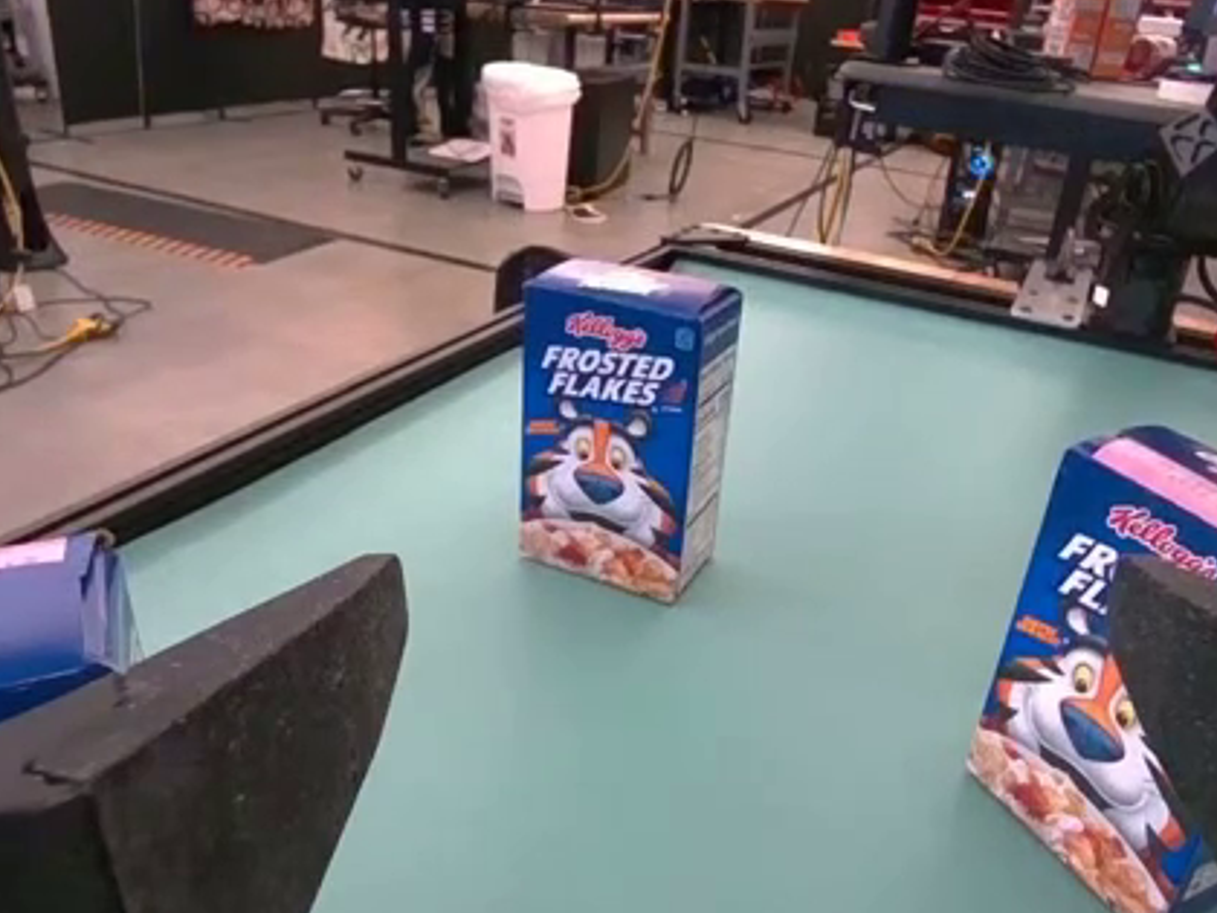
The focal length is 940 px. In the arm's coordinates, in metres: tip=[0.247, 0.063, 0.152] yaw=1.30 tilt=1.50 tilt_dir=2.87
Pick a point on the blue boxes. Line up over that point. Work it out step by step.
Blue boxes: at (624, 424)
Going straight down, the gripper lands: below the image
Offset right in the image ≈ -0.023 m
Offset up in the image ≈ 0.237 m
Image right, in the arm's axes = (cos(yaw), sin(yaw)) = (cos(1.30), sin(1.30)) = (0.267, 0.964)
Image up, in the arm's axes = (-sin(yaw), cos(yaw)) = (-0.964, 0.267)
Move = offset right × image right + offset up × image up = -0.023 × (0.267, 0.964) + 0.237 × (-0.964, 0.267) = (-0.235, 0.041) m
Goal = tip + move = (0.247, 0.063) + (-0.235, 0.041) = (0.012, 0.104) m
Distance to move = √((-0.235)² + 0.041²) = 0.239 m
Lined up already (within 0.02 m)? 0.239 ≥ 0.02, so no
